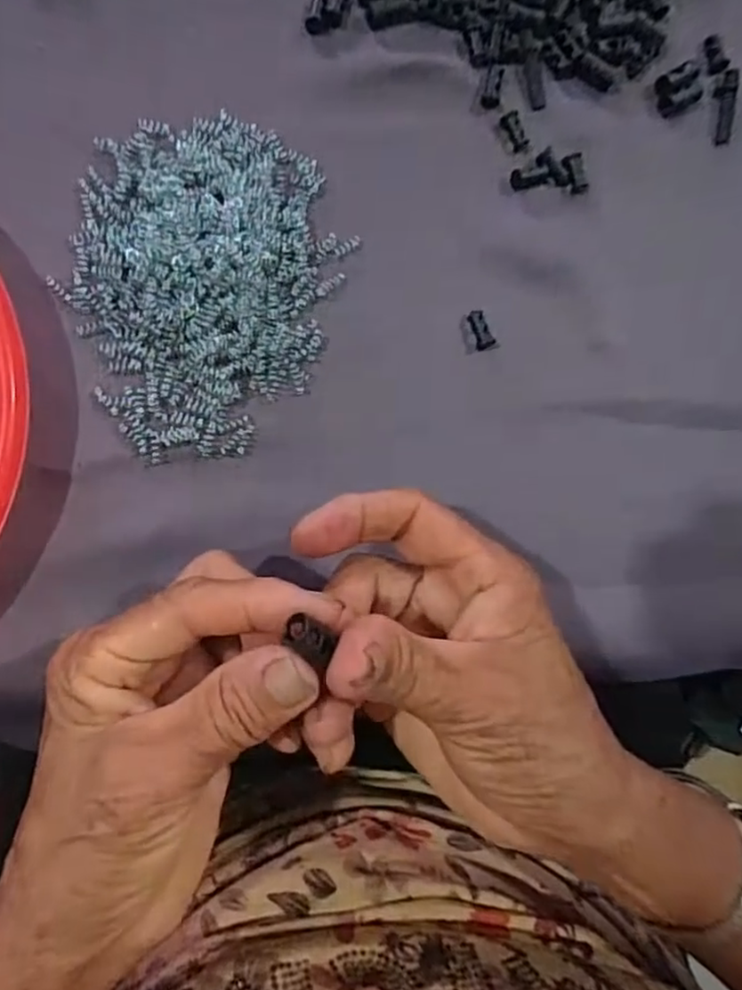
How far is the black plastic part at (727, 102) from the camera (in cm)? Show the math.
Edge pixels: (728, 68), (718, 146)
Physical size ≈ 3.8 cm
Size in the image = √((728 - 718)² + (146 - 68)²) = 79 px
Focal length ≈ 640 px
Distance = focal length × physical size / size in the image = 640 × 3.8 / 79 = 30.8 cm
